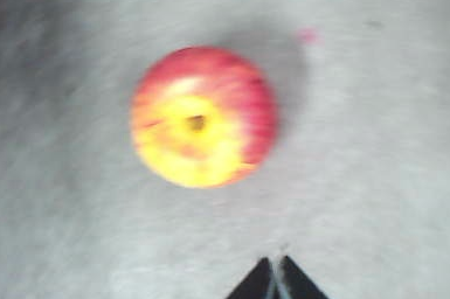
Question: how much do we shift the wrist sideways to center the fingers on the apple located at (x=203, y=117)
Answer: left by 3.6 centimetres

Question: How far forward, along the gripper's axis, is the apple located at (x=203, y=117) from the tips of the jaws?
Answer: around 13.6 centimetres

